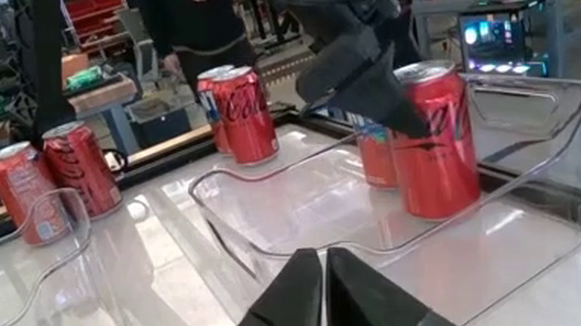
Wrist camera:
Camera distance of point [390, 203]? approximately 48 cm
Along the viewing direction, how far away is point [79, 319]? approximately 43 cm
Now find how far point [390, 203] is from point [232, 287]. approximately 17 cm
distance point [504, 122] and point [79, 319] approximately 41 cm
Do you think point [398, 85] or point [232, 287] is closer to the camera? point [398, 85]
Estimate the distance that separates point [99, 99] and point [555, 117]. approximately 226 cm
